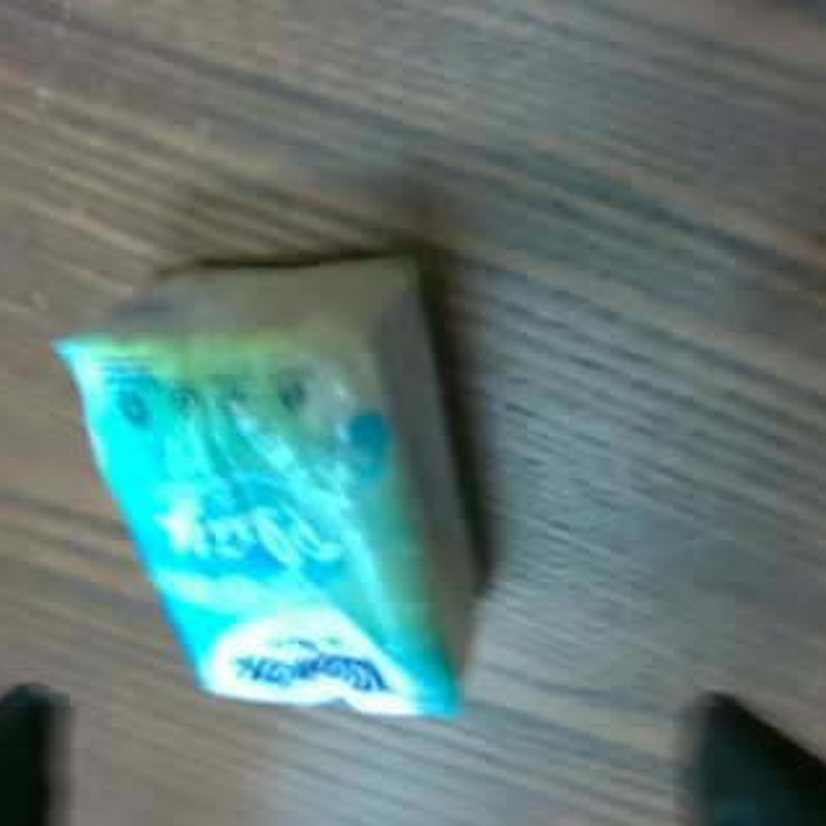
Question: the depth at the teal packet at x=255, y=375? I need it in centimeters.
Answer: 11.1

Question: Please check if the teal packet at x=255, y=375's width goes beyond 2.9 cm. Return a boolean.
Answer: true

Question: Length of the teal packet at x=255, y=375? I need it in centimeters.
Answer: 7.4

